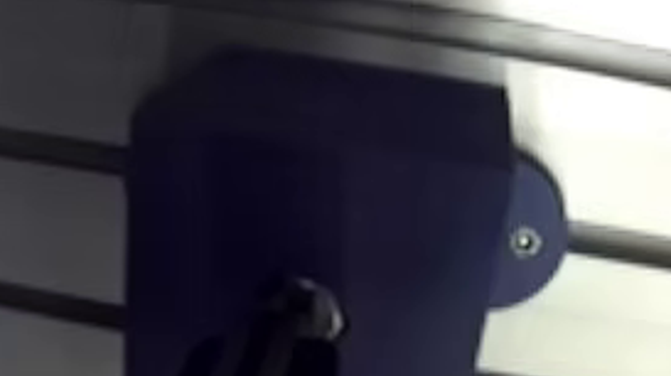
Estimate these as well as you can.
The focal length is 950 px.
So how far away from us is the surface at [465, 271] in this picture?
18.1 cm
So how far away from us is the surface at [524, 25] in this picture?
23.7 cm
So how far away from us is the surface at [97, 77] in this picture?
25.3 cm
